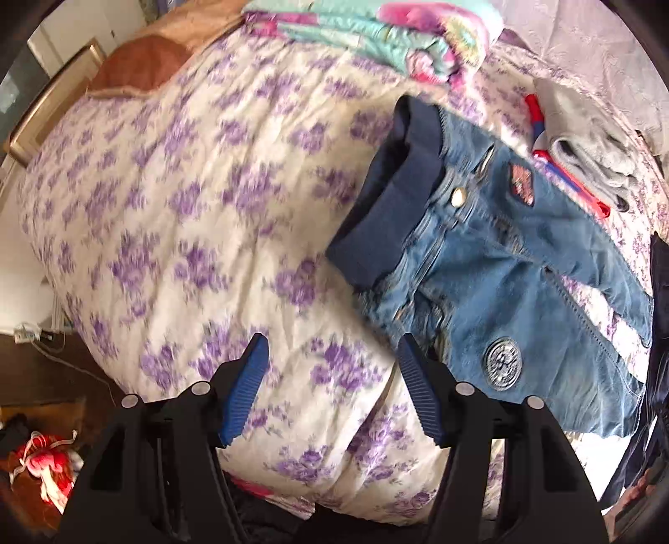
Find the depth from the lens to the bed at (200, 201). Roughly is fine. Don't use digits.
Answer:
twenty-six centimetres
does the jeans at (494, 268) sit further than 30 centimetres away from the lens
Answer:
no
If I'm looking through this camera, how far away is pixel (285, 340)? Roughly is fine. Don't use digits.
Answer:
twenty-three centimetres
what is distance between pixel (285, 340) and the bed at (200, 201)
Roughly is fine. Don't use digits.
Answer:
eighteen centimetres
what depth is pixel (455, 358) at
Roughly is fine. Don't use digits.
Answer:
twenty-one centimetres
